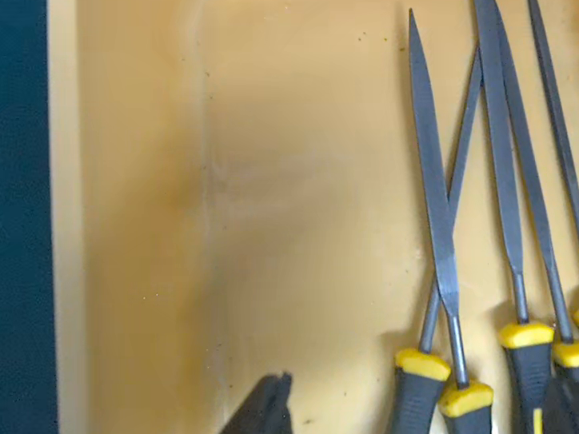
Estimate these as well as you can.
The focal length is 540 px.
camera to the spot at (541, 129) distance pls Approx. 177 mm
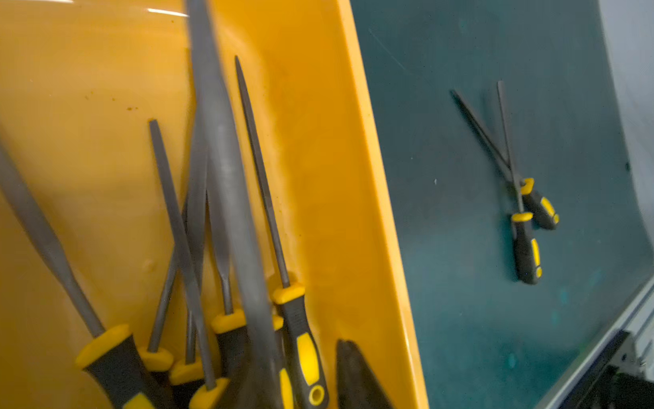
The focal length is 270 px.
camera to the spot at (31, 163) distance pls Approx. 90 mm
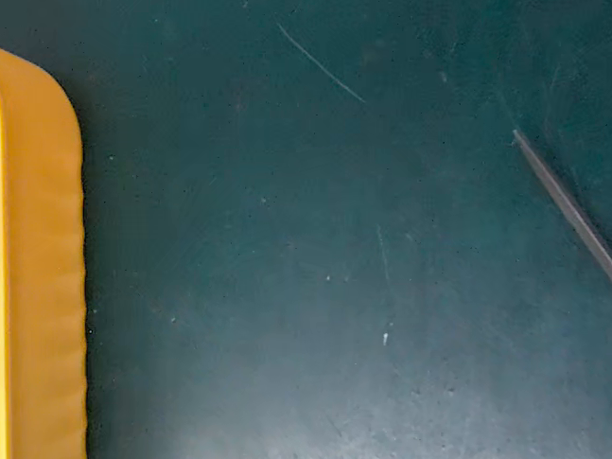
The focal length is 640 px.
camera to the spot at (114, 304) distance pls Approx. 269 mm
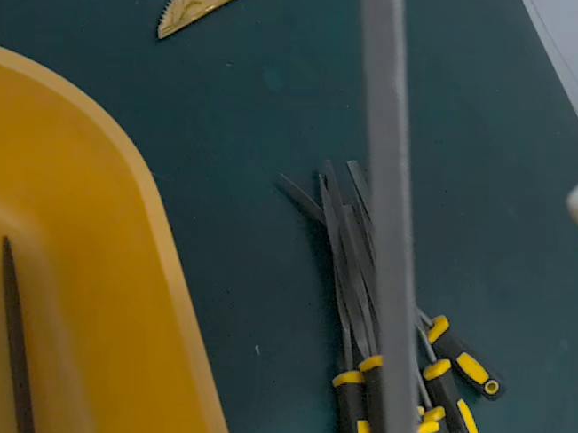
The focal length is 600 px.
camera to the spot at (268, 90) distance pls Approx. 339 mm
